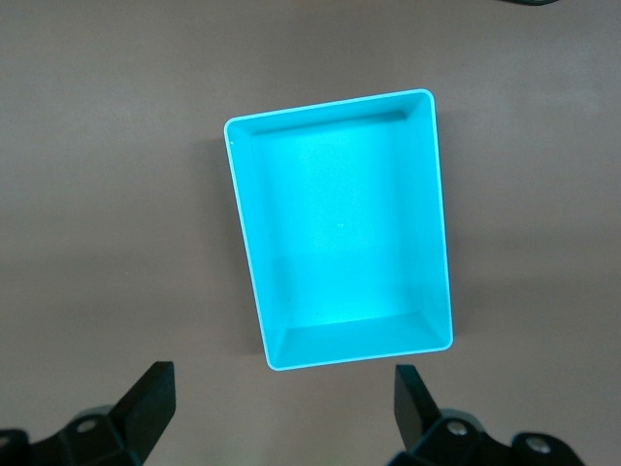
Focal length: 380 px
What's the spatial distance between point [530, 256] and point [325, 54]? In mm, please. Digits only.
418
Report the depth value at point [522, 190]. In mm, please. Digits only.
540
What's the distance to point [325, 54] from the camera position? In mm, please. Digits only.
511
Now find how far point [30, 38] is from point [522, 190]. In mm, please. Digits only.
723
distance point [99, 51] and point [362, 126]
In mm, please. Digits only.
379
